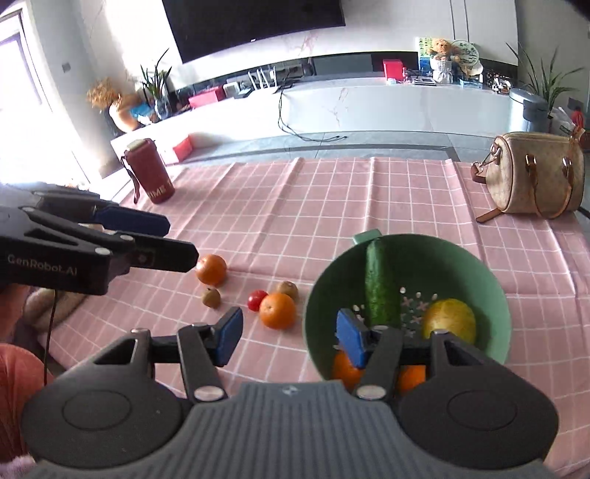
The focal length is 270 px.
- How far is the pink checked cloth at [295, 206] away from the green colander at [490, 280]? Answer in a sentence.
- Taking depth into account, the pink checked cloth at [295, 206] and the green colander at [490, 280] are 34.6 cm apart.
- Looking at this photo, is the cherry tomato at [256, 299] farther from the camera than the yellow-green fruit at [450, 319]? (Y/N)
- Y
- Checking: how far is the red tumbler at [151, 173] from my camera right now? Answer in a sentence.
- Relative to the camera, the red tumbler at [151, 173] sits at a depth of 57.2 cm.
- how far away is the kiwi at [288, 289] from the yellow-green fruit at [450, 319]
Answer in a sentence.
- Going straight from the yellow-green fruit at [450, 319] to the kiwi at [288, 289] covers 19.0 cm.
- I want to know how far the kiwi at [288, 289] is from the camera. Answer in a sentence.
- The kiwi at [288, 289] is at a depth of 33.5 cm.
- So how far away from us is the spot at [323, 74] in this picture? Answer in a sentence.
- In camera coordinates, the spot at [323, 74] has a depth of 162.4 cm.
